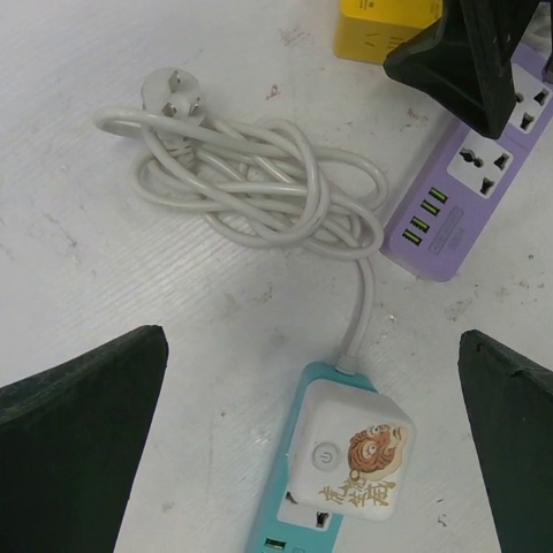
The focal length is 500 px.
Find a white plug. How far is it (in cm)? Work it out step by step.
Position in the image: (356, 431)
Edge pixels: (334, 512), (366, 389)
Apparent span = √((366 − 334)² + (512 − 389)²) = 127 px
Real span ≈ 6.5 cm
Distance = focal length × real span / apparent span = 500 × 6.5 / 127 = 25.6 cm
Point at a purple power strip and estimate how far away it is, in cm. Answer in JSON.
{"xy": [444, 207], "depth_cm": 31.5}
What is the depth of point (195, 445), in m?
0.331
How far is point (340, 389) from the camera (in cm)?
27.1
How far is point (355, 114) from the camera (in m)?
0.335
